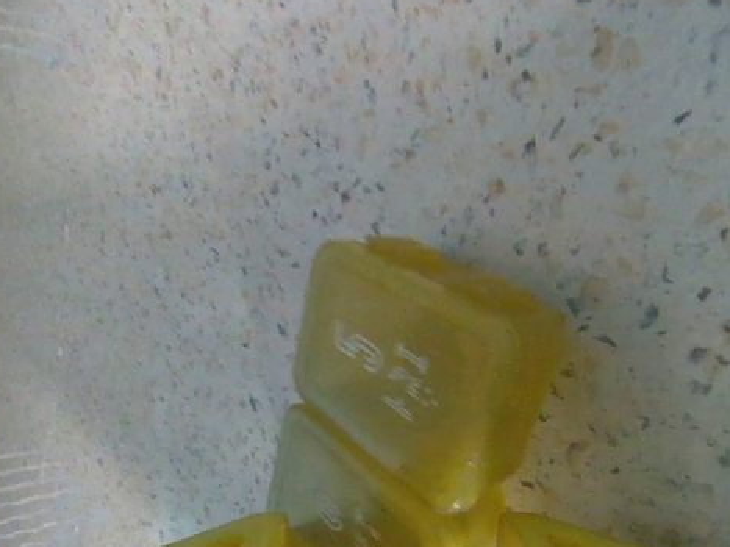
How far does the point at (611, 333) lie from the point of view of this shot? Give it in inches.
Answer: 3.4 in
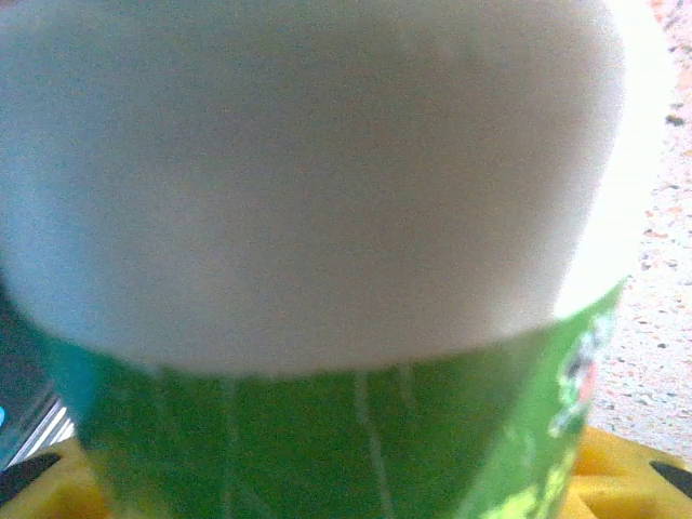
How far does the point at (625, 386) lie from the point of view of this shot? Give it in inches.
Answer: 6.5 in
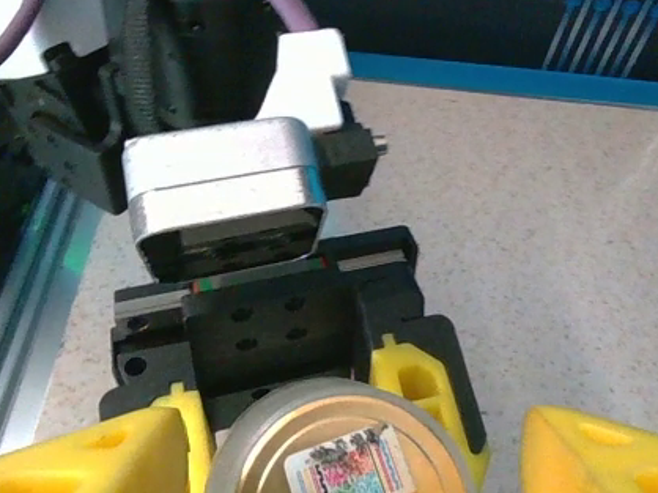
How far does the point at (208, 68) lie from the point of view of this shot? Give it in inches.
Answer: 8.0 in
